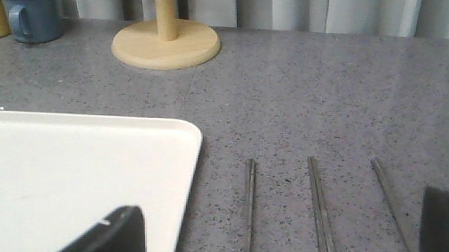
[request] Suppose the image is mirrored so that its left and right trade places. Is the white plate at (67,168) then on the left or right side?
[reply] right
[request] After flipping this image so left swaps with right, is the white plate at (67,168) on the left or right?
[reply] right
